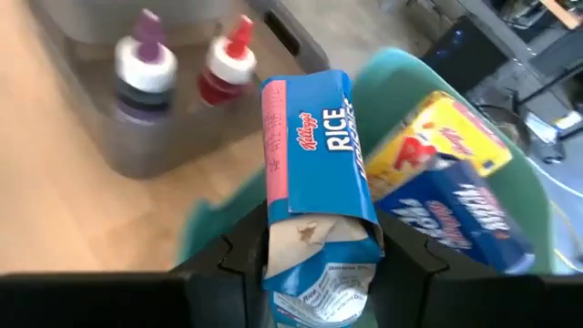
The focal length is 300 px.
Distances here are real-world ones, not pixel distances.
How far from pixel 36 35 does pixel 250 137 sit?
19.8 centimetres

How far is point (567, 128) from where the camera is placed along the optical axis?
2736 mm

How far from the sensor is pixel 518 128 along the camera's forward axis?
4.447ft

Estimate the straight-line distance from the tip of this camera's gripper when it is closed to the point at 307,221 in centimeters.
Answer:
3.4

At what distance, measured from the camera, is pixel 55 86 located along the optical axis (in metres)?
0.233

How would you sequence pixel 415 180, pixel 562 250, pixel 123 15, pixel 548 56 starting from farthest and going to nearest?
pixel 548 56 > pixel 562 250 > pixel 123 15 > pixel 415 180

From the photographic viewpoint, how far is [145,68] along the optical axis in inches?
6.19

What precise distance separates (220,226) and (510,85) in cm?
358.4

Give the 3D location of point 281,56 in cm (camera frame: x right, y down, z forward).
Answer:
(-0.8, -11.0, 30.7)

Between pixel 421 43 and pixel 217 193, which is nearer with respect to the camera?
pixel 217 193

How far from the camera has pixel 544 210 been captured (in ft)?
0.728

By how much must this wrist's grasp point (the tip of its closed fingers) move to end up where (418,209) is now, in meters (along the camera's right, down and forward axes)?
(0.072, 0.012, 0.079)

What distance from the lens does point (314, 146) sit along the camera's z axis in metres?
0.086

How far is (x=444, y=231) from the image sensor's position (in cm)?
18.1

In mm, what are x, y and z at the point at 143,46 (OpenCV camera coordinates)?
(-77, -60, 153)

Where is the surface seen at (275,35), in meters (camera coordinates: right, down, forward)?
(-0.015, -0.130, 0.303)

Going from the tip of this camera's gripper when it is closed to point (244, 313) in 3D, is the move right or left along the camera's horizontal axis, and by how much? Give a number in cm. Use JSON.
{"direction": "left", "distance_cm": 2.0}

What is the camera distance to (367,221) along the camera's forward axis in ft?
0.255

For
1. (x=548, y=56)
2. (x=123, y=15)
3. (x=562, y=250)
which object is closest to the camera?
(x=123, y=15)

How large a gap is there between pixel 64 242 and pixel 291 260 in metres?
0.183

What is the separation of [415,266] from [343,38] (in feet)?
7.812

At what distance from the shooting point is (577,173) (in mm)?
2777

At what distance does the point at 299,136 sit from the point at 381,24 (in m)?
2.944

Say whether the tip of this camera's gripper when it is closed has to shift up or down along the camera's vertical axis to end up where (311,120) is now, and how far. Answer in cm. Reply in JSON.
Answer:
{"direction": "up", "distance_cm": 3.1}

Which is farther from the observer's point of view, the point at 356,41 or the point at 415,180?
the point at 356,41

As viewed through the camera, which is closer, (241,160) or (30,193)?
(30,193)

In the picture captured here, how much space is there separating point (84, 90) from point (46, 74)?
33mm
